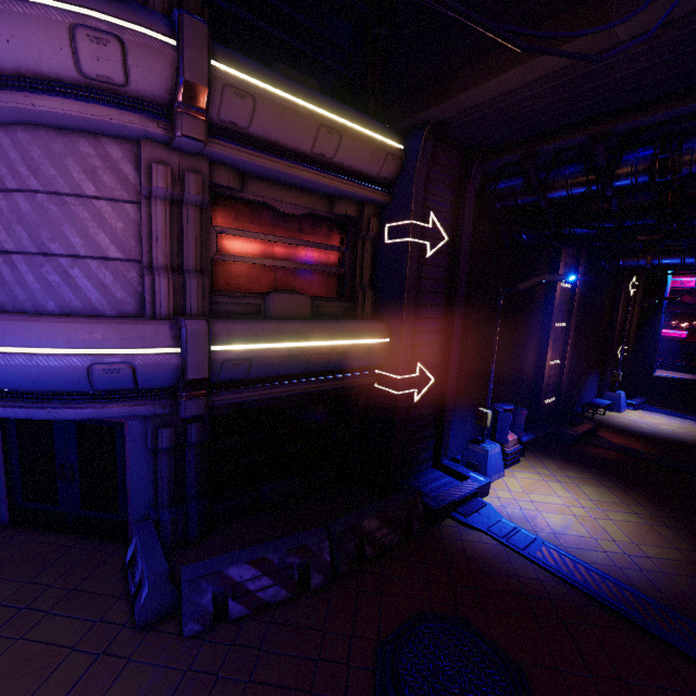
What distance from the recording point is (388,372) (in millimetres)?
9180

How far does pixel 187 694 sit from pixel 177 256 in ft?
21.9

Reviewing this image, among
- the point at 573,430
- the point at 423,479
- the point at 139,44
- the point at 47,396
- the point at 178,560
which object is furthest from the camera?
the point at 573,430

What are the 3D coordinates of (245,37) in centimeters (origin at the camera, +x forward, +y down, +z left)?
(700, -624, 207)

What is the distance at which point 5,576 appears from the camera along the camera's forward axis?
6.21m

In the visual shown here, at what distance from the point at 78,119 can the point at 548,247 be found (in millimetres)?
14771

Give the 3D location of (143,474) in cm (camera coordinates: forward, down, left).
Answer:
(687, 250, 405)

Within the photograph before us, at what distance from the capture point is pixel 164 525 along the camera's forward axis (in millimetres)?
6879

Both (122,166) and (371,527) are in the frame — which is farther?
(371,527)

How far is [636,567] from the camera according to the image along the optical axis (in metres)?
7.33

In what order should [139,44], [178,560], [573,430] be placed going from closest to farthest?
[139,44]
[178,560]
[573,430]

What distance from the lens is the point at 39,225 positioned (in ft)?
19.0

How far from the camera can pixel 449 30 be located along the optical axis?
7062mm

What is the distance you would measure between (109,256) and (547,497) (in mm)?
12002

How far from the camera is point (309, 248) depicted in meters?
8.61

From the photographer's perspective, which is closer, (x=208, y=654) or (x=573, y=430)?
(x=208, y=654)

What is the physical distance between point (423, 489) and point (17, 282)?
32.3ft

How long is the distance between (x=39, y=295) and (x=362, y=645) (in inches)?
306

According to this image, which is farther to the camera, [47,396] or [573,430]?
[573,430]

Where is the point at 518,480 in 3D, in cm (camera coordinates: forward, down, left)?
(1071, 407, -524)

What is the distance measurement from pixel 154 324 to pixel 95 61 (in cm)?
380

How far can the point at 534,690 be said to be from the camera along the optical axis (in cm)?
487

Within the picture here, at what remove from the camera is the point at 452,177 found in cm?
933
